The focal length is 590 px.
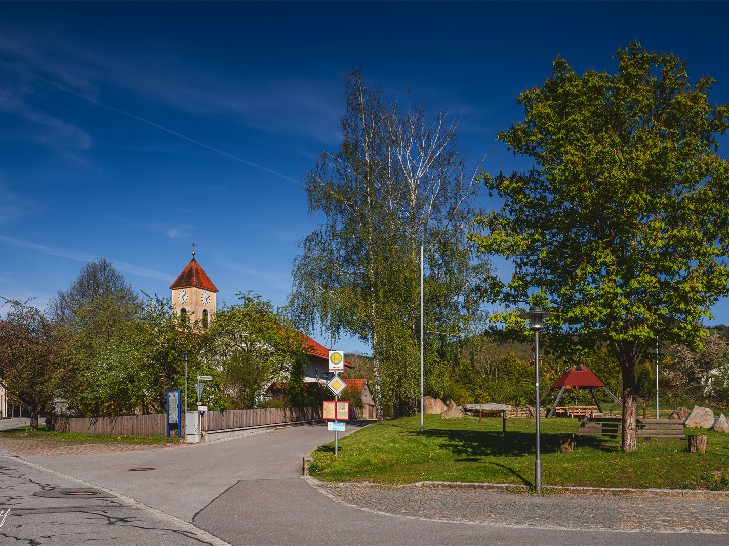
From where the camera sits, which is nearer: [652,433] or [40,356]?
[652,433]

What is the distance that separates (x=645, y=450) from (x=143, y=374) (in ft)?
78.8

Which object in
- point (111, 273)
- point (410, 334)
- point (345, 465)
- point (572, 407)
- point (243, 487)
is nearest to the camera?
point (243, 487)

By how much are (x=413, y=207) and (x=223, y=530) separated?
2427 centimetres

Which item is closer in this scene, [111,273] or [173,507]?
[173,507]

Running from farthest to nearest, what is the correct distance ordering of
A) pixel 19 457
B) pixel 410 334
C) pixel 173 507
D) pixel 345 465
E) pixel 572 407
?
1. pixel 572 407
2. pixel 410 334
3. pixel 19 457
4. pixel 345 465
5. pixel 173 507

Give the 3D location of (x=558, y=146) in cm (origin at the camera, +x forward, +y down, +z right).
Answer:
(1578, -339, 521)

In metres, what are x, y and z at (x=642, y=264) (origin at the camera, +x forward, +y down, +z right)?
(13.85, -0.21, 6.60)

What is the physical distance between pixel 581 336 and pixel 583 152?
4.90 metres

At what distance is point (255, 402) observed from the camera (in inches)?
1425

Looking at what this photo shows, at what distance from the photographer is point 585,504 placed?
35.0 ft

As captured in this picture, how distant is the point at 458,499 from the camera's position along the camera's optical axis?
11.5 m

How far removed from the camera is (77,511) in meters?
10.0

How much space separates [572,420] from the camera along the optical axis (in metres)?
32.5

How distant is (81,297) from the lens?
58.9 metres

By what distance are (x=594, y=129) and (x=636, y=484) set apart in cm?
935

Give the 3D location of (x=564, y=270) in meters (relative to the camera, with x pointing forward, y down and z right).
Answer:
(15.86, -0.08, 5.42)

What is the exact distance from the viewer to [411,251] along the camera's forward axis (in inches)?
1181

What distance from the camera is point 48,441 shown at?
28.1 meters

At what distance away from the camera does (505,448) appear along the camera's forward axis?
61.0ft

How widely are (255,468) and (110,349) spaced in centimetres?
1826

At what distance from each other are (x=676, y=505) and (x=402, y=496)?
5.09 meters

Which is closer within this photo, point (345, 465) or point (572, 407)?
point (345, 465)
